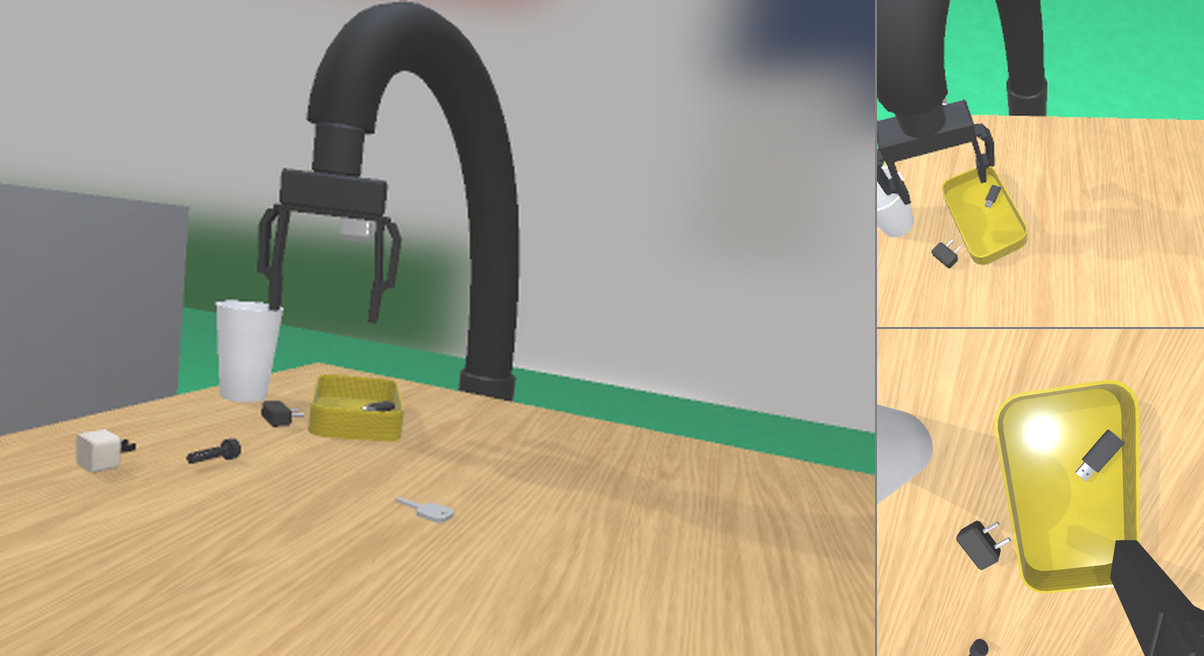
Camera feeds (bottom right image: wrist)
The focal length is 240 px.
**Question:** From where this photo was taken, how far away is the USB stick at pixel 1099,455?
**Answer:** 20 cm

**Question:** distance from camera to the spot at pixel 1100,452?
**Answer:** 20 cm

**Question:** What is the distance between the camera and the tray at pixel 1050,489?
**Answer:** 22 cm

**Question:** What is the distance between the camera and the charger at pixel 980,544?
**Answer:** 21 cm

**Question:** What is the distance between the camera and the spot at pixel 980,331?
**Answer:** 18 cm

